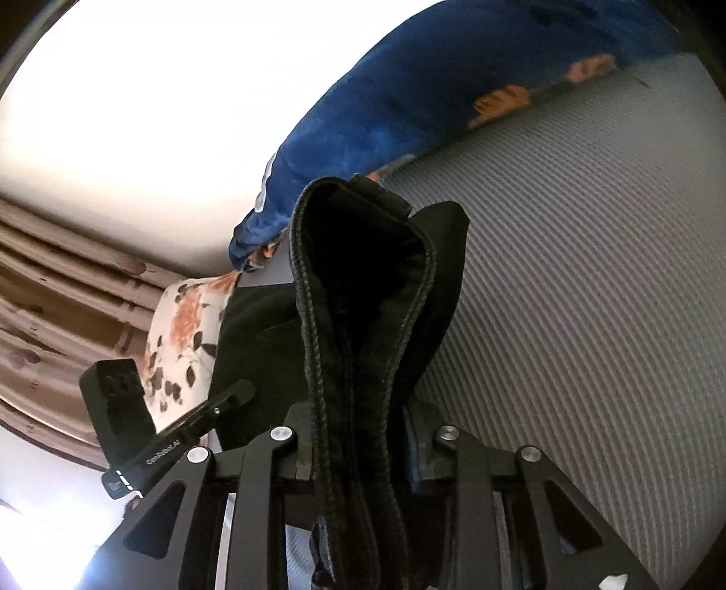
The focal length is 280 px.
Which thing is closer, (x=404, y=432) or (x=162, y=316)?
(x=404, y=432)

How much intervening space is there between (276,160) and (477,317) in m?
0.316

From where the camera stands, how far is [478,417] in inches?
5.91

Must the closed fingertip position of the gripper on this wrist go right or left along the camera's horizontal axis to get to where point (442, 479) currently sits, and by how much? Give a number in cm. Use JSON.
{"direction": "right", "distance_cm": 2.2}

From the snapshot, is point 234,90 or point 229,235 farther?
point 229,235

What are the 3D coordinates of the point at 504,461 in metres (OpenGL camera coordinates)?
(0.044, -0.047, -0.068)

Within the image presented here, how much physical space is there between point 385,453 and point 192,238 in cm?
86.5

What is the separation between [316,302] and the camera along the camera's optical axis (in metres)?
0.088

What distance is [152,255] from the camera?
0.907m

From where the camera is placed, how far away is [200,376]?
0.616 meters

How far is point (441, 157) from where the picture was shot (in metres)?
0.243

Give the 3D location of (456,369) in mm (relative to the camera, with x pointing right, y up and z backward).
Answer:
(62, -40, -172)

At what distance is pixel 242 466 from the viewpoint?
0.065 meters

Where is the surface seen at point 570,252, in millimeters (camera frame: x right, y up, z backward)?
(126, 33, -132)

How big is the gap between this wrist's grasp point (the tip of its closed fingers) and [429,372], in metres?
0.076

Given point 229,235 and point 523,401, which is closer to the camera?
point 523,401

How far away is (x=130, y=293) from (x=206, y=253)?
40.6cm

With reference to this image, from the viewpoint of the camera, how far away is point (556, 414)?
0.113 m

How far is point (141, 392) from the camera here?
21.5cm

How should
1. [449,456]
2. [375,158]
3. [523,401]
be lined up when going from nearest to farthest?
1. [449,456]
2. [523,401]
3. [375,158]

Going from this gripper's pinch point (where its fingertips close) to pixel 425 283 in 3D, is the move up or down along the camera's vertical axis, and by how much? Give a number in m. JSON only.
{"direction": "up", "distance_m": 0.045}

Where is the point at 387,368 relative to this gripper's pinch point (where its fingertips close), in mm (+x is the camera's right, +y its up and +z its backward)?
(8, 16, 36)

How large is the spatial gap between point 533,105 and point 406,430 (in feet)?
0.896

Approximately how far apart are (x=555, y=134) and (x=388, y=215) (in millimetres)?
185

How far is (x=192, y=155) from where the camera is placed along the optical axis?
0.404 metres

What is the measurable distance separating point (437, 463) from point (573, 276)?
0.133 m

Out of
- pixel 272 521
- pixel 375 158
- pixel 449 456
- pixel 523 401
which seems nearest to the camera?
pixel 272 521
